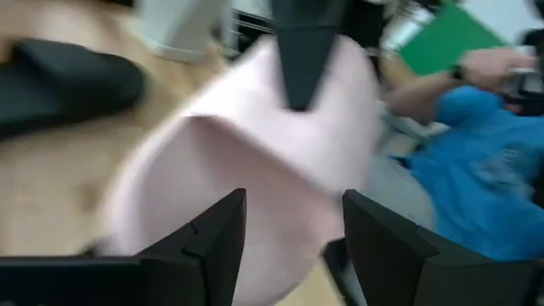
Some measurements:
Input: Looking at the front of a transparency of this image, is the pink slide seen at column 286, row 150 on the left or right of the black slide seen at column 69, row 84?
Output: right
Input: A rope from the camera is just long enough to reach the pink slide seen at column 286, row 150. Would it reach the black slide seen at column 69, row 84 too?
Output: no
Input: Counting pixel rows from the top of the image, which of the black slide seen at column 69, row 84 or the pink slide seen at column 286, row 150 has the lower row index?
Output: the black slide
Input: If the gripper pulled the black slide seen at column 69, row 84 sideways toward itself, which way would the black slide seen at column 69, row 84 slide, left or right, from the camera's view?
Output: right
